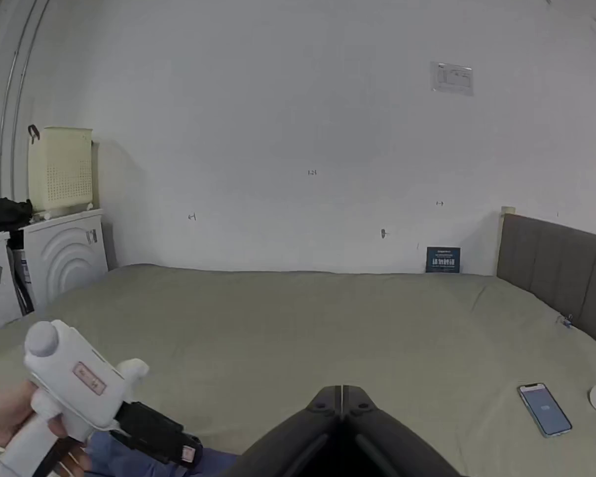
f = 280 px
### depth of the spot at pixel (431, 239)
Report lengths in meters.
1.249

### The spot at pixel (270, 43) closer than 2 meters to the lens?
yes

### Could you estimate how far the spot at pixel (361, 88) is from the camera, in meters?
1.188

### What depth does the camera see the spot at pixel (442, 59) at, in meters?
1.086

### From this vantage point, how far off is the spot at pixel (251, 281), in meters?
1.190

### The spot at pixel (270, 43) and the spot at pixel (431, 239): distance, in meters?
1.275

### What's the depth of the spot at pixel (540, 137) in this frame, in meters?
1.045

